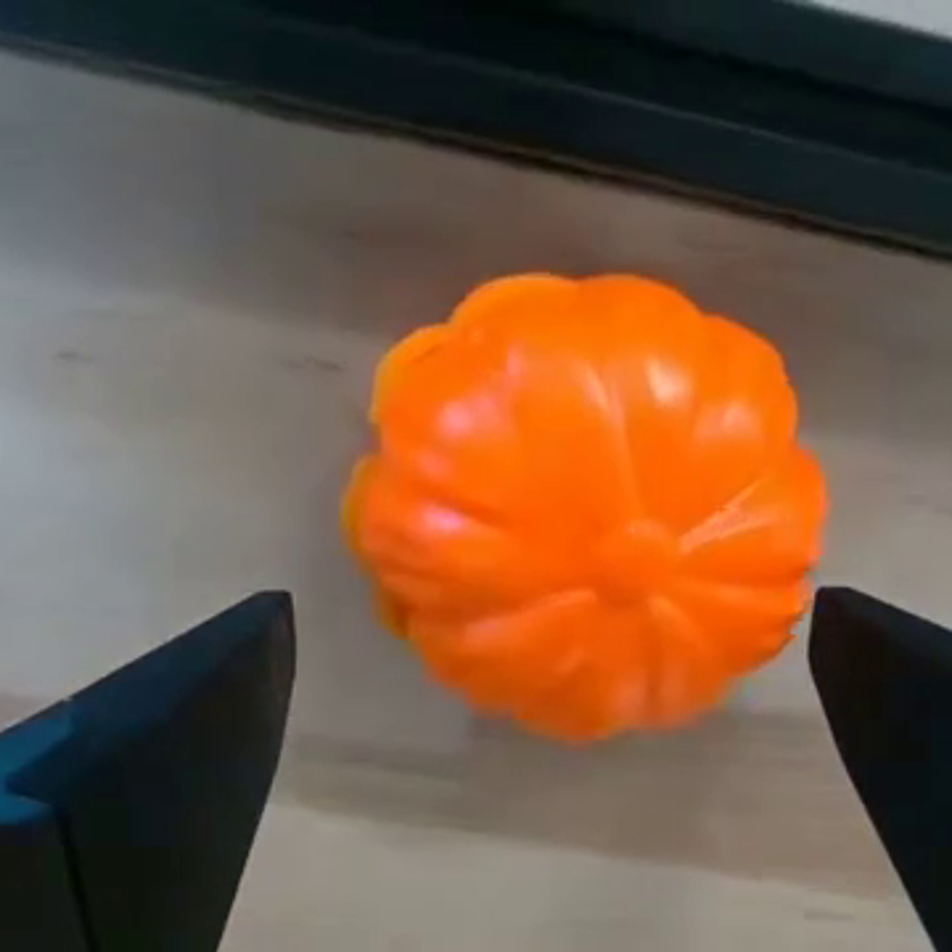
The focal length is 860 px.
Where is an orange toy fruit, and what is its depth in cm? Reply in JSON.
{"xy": [585, 501], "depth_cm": 8.4}
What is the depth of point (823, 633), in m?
0.102
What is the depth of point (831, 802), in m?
0.134
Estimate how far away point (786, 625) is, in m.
0.092
